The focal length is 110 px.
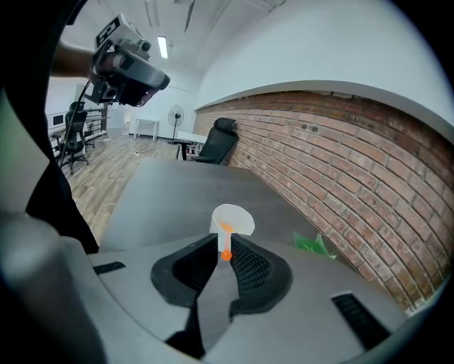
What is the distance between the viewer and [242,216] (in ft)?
0.88

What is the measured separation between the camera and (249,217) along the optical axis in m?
0.25

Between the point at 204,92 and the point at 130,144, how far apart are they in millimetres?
2431

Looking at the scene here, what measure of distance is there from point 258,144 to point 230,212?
2.322ft

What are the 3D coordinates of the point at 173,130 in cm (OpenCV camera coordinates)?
(-181.0, -174.9, 318.0)

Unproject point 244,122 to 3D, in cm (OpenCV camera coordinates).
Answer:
(16.9, -59.5, 97.9)

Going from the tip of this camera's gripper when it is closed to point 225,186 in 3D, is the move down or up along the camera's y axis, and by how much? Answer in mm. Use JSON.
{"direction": "up", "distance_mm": 36}

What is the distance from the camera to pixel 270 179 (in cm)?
71.7

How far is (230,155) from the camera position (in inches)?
46.21

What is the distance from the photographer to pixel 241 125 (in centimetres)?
101.7

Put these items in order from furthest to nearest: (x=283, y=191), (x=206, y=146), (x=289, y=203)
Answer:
1. (x=206, y=146)
2. (x=283, y=191)
3. (x=289, y=203)

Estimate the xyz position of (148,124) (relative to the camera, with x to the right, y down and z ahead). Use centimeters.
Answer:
(-257.1, -188.7, 279.6)

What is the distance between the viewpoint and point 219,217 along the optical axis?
0.27m

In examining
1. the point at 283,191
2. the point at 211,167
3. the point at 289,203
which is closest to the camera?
the point at 289,203

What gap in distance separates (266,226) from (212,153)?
1.05 meters

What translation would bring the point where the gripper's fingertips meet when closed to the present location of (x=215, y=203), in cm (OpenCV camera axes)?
(-3.8, 2.6, 29.0)

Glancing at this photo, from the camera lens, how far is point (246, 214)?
0.860 feet

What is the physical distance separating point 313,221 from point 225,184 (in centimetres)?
50.1

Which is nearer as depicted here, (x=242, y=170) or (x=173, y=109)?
(x=242, y=170)

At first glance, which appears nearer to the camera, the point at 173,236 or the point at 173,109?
the point at 173,236

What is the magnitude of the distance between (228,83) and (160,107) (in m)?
2.96

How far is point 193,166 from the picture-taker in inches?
24.71

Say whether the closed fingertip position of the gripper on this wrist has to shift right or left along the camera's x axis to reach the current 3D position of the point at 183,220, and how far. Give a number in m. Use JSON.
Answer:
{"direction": "left", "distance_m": 0.117}

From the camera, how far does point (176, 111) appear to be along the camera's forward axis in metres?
2.84

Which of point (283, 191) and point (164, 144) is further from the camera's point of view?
point (164, 144)

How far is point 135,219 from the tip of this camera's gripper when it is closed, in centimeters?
26.7

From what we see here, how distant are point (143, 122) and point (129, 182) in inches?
153.03
